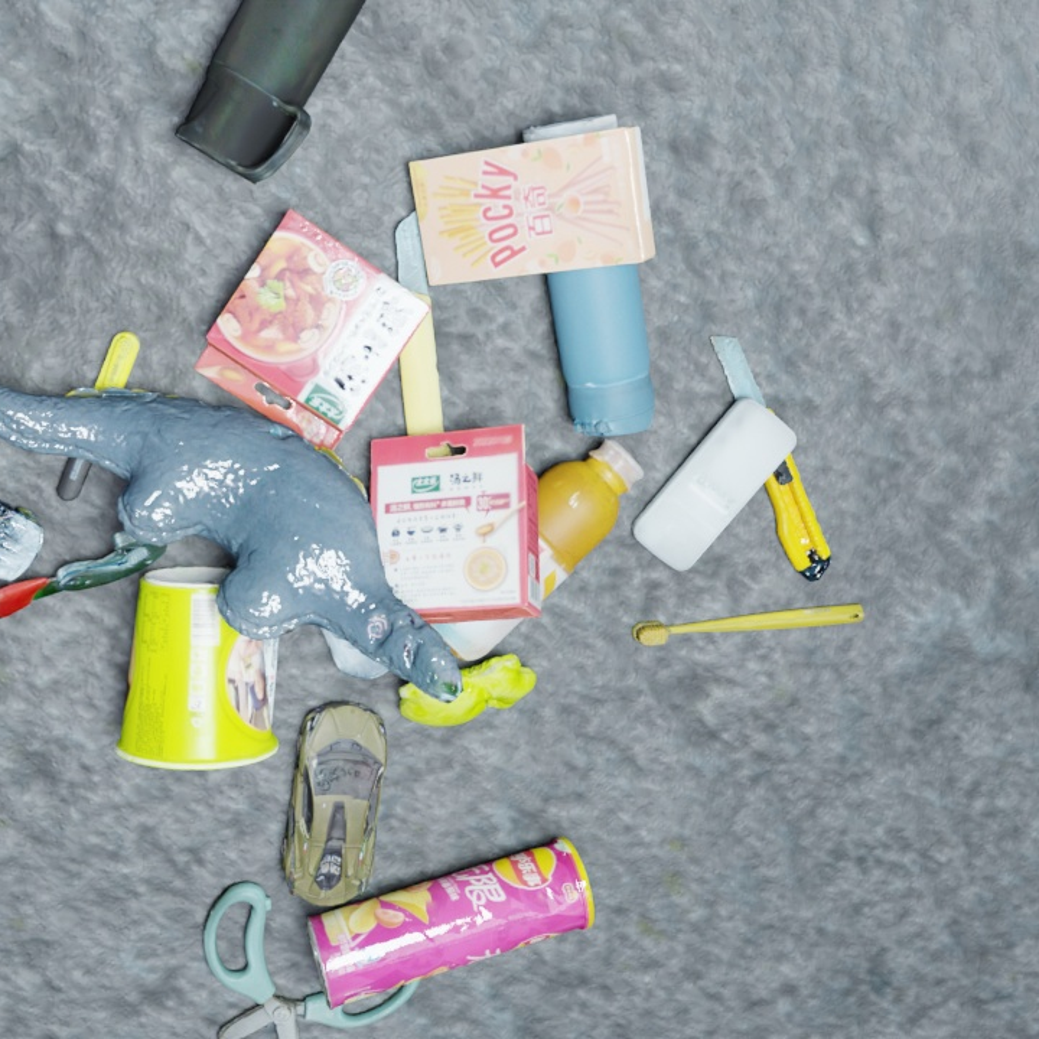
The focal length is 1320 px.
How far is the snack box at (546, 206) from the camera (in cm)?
86.6
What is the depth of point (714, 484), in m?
0.98
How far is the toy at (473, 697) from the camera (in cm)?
98.2
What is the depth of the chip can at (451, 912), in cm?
100.7
